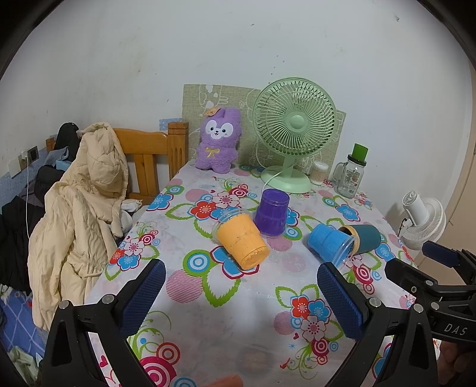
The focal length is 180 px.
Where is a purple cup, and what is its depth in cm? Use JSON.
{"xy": [271, 212], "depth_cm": 33.7}
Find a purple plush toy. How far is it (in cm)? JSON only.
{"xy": [220, 131], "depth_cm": 54.4}
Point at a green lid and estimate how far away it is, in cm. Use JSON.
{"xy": [359, 152], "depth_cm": 49.3}
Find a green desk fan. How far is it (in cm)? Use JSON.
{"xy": [294, 121], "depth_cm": 38.7}
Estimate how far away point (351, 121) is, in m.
0.55
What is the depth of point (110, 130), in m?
0.55
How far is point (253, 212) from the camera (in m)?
0.43
